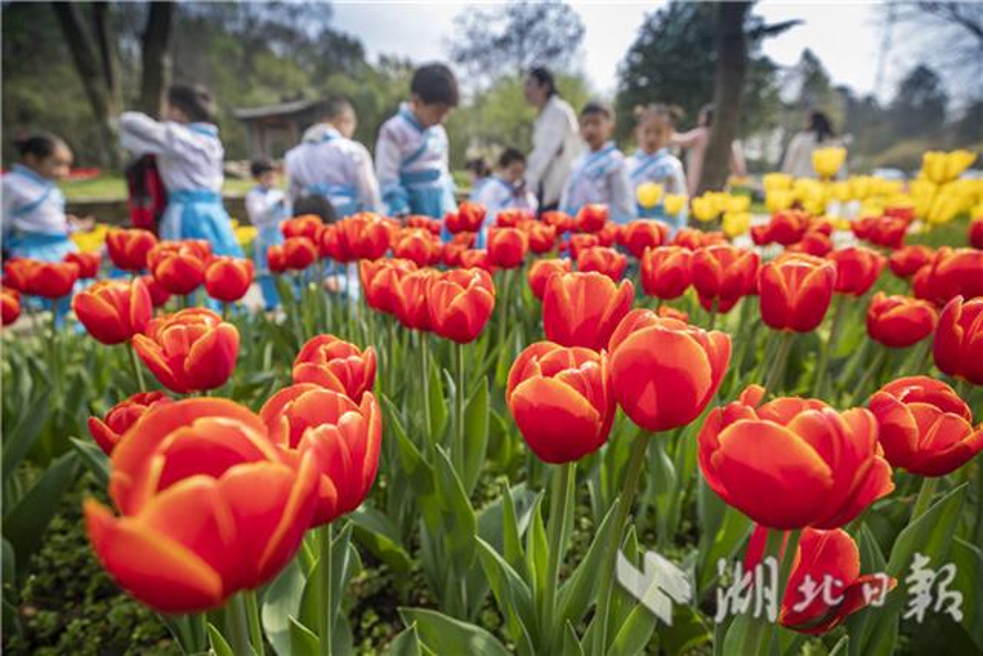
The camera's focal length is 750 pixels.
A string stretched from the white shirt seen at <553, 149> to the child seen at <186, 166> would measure 190 cm.
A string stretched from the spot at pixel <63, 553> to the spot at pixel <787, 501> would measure 167 cm.
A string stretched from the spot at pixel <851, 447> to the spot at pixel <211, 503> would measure 86 cm.
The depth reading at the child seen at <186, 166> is 364 cm.
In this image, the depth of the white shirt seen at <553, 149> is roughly 414 cm.
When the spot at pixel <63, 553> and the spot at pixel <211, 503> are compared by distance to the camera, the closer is the spot at pixel <211, 503>.
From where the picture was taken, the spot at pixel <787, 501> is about 104 cm away.
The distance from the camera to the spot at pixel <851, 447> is 104 cm.
